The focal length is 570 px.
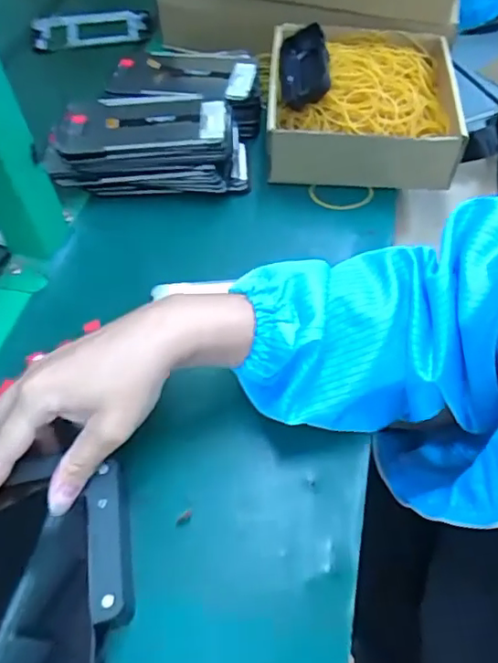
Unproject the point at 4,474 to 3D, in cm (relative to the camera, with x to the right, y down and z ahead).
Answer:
(-15.1, 8.6, 38.0)

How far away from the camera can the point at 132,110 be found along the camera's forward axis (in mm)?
561

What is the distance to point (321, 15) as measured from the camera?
60.9 cm

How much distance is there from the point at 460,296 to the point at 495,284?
2.6 centimetres

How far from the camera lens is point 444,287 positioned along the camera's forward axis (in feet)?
1.28

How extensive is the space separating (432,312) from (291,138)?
238mm

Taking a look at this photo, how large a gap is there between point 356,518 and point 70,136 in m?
0.43

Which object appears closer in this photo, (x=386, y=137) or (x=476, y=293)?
(x=476, y=293)

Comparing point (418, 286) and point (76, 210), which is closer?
point (418, 286)

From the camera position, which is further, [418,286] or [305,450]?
[305,450]

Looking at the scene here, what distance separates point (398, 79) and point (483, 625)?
0.49 metres

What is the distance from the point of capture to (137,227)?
21.89 inches

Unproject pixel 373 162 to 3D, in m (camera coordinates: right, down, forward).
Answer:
(0.125, -0.171, 0.547)

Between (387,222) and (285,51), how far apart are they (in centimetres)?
21.8

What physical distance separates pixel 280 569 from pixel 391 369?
15.3 cm

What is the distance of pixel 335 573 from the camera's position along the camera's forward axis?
401mm

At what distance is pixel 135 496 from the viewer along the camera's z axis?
16.72 inches

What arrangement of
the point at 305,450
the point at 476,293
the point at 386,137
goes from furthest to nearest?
the point at 386,137 > the point at 305,450 > the point at 476,293

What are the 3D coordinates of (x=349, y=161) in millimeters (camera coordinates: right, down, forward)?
(101, -173, 549)

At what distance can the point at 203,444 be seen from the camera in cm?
44.5

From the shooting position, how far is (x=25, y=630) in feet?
2.62

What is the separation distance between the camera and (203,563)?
0.41 meters

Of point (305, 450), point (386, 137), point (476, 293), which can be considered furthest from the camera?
point (386, 137)
